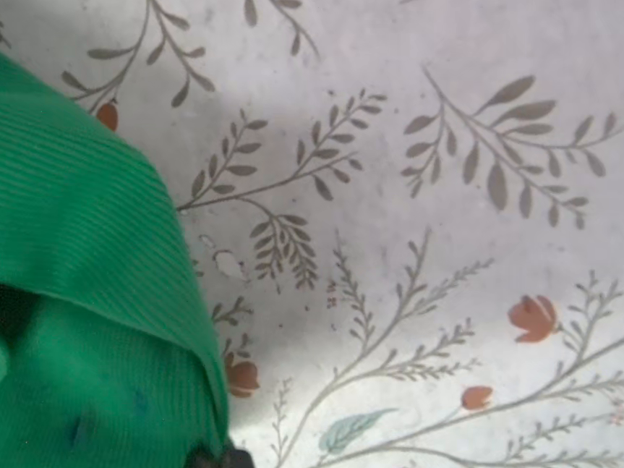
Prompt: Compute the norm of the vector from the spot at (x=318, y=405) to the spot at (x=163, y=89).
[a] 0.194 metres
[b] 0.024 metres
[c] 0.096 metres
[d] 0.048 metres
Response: c

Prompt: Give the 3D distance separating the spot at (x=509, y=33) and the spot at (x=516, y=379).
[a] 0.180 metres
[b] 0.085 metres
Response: b

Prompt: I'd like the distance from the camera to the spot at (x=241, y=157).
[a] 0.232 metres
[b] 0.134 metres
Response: b

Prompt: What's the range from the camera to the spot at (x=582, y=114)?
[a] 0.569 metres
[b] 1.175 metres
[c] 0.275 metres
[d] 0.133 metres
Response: d

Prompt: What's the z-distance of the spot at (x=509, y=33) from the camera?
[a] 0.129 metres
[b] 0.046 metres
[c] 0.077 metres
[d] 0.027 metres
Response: a

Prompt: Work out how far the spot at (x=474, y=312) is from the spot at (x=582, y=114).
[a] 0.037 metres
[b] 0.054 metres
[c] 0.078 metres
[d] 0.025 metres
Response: b

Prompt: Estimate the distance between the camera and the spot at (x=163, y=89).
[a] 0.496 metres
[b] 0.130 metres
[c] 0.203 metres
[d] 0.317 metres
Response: b

